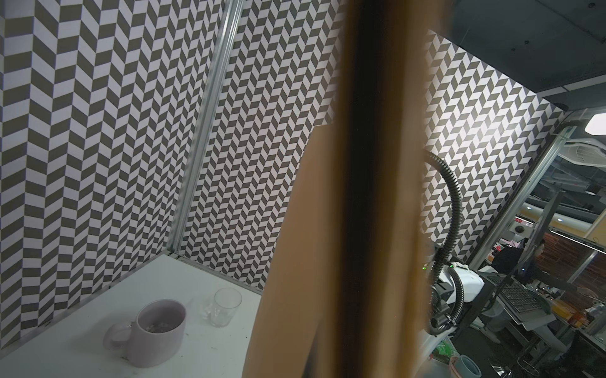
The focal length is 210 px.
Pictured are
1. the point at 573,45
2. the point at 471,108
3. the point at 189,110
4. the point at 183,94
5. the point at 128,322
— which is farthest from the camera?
the point at 573,45

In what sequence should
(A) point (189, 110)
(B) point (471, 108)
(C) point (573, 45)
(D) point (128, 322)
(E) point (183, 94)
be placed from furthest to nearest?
(C) point (573, 45) → (B) point (471, 108) → (A) point (189, 110) → (E) point (183, 94) → (D) point (128, 322)

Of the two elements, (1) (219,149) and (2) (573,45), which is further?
(2) (573,45)

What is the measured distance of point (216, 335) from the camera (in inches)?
22.24

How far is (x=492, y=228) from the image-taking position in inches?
27.55

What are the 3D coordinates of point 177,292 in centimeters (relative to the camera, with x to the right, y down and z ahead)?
(-41.5, 24.2, 61.0)

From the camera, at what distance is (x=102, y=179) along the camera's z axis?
0.43 metres

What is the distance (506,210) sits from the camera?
67.7 centimetres

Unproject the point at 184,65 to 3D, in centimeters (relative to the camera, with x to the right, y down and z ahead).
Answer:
(-33.1, -31.3, 51.0)

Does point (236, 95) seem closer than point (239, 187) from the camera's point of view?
Yes

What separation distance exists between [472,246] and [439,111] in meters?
0.44

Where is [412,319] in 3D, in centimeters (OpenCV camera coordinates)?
(3.8, 4.6, 9.0)

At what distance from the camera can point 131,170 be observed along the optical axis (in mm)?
489

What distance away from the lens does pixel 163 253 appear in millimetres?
726

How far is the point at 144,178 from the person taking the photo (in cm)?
53.4

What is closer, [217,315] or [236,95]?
[217,315]

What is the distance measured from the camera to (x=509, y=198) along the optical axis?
0.69 m

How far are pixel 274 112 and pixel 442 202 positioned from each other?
0.61 meters

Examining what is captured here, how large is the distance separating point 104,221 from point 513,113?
110.9 centimetres

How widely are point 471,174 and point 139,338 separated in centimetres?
95.0

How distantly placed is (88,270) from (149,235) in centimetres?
16.0

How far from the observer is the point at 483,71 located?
605 millimetres

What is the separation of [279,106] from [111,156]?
16.50 inches
